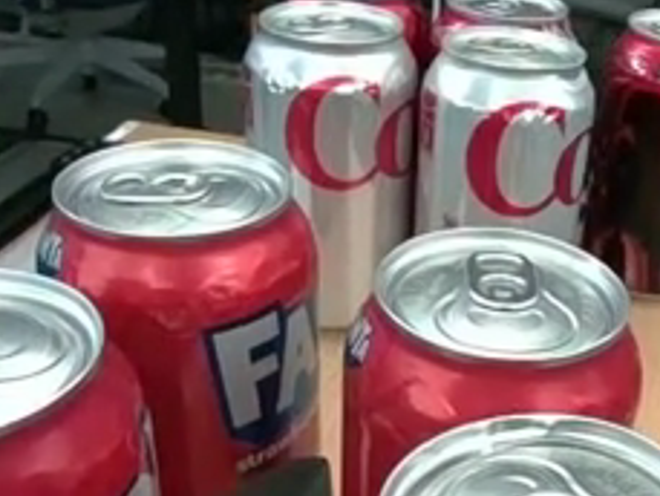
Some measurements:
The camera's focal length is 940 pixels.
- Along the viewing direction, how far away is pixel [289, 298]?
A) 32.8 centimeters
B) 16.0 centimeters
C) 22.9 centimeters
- C
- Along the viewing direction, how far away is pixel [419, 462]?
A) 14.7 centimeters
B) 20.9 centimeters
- A
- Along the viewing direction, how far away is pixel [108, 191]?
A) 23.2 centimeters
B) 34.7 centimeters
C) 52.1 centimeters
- A
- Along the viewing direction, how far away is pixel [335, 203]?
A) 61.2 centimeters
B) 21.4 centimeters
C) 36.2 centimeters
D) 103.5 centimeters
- C
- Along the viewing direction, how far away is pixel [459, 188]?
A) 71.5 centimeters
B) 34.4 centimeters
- B
